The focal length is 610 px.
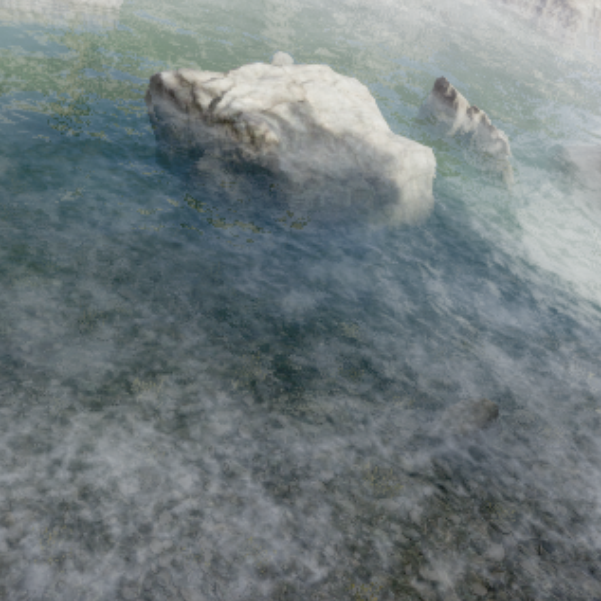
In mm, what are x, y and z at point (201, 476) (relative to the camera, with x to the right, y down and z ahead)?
(-1166, 2050, 6888)

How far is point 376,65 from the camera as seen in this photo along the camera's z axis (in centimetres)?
2169

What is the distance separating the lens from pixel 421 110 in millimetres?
17733

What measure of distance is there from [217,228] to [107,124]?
3912 millimetres

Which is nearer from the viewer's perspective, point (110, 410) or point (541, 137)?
point (110, 410)

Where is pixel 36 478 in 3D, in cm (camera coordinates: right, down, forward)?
(-285, 193, 609)

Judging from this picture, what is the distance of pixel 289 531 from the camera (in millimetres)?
6674

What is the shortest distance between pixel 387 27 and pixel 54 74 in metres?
15.1

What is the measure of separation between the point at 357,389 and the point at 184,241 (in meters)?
4.05

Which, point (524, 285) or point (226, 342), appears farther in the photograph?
point (524, 285)

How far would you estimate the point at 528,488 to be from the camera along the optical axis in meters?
8.65

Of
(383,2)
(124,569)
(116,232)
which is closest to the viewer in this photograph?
(124,569)

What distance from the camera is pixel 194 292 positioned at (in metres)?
9.79

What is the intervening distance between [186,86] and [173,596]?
10.0m

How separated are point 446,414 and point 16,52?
41.0 feet

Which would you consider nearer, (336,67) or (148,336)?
(148,336)

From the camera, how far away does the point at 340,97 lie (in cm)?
1457

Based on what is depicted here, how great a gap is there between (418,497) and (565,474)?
257 centimetres

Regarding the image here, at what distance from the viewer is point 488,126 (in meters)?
17.1

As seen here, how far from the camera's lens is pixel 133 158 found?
12.3m

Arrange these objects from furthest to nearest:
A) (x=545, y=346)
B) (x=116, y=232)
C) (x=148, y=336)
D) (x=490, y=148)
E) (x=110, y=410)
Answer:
(x=490, y=148) → (x=545, y=346) → (x=116, y=232) → (x=148, y=336) → (x=110, y=410)

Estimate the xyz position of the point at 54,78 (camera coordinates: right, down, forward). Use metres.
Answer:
(-5.76, -5.17, 13.43)

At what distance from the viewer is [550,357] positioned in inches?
477
